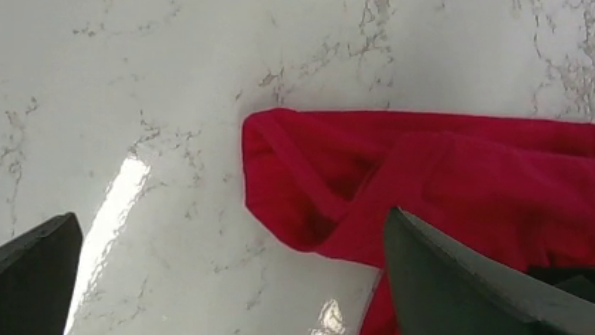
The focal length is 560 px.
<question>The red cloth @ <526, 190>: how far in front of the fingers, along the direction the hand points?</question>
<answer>Looks like 0.112 metres.</answer>
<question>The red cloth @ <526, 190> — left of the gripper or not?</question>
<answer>no</answer>
